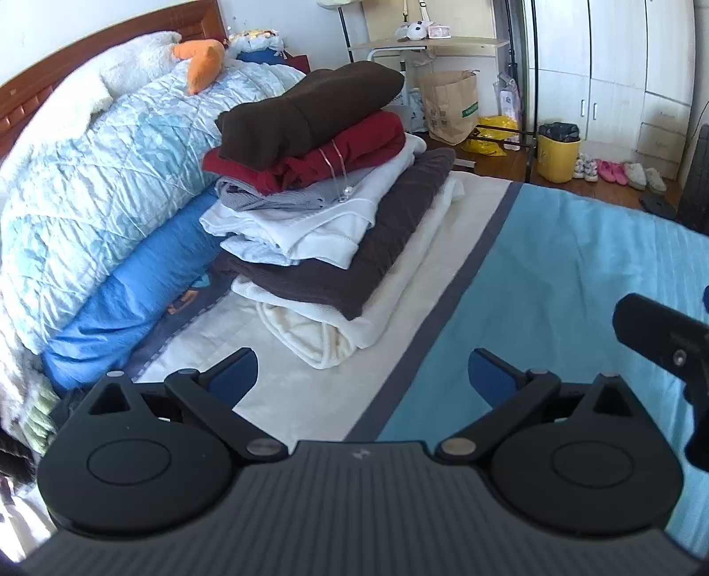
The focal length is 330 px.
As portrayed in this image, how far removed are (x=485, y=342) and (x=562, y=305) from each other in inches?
5.33

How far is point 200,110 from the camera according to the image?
0.443m

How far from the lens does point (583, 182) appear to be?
136.7cm

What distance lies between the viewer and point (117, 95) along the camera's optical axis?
1.653 ft

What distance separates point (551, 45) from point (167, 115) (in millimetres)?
1764

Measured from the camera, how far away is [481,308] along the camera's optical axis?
1.414 feet

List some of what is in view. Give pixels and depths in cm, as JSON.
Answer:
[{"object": "rolled quilt", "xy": [102, 177], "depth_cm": 36.3}, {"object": "bed", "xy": [576, 283], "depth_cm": 42.2}]

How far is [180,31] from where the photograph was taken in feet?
2.609

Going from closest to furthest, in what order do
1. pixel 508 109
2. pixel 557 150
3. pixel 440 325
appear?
pixel 440 325, pixel 557 150, pixel 508 109

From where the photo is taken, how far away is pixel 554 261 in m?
0.465

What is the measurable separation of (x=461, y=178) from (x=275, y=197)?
47.7 cm

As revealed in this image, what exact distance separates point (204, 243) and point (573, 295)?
0.601 metres

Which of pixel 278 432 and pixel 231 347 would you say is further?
pixel 231 347

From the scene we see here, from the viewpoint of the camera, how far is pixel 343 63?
5.215ft

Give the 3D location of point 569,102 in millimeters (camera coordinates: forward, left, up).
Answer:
(1331, -1146, 957)

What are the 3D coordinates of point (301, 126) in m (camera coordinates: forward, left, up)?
(0.303, 0.057, 0.153)

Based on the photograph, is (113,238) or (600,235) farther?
(600,235)

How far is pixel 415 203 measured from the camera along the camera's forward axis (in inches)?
17.35
